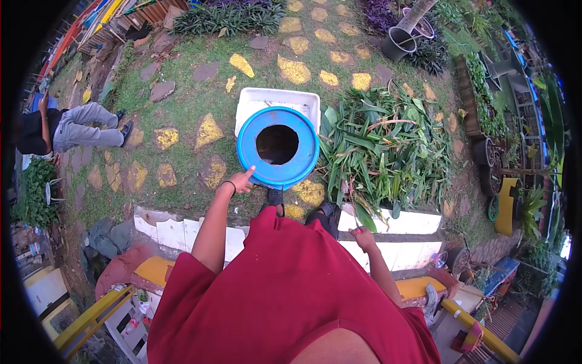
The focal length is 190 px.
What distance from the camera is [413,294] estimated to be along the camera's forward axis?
3.742 feet

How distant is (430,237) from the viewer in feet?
4.707

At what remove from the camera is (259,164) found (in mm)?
678

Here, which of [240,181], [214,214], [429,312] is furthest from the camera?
[429,312]

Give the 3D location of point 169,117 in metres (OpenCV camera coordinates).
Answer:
(-1.116, -0.628, 1.318)

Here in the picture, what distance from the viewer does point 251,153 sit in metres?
0.668

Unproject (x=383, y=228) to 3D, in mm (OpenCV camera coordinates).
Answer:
(784, 364, 1465)

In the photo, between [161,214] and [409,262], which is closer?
[161,214]

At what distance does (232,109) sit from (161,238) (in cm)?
130.0

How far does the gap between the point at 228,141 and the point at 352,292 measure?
1.457 metres

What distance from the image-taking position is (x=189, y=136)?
4.492 ft

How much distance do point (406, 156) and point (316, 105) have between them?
826 mm

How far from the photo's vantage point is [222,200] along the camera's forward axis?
1.623 feet

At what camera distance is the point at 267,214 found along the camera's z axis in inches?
25.91

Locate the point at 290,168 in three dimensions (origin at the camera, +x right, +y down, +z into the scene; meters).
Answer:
(-0.013, -0.071, 0.698)

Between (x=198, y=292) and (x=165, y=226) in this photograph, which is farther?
(x=165, y=226)

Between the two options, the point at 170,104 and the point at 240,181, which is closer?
the point at 240,181

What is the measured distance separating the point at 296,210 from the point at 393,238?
2.952ft

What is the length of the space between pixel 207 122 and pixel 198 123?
0.284 ft

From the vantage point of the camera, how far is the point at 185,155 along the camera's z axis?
138.9 cm

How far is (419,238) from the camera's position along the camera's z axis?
1403 mm

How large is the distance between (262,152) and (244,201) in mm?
621

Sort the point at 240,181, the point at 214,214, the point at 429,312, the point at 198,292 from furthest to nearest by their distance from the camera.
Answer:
the point at 429,312, the point at 240,181, the point at 214,214, the point at 198,292
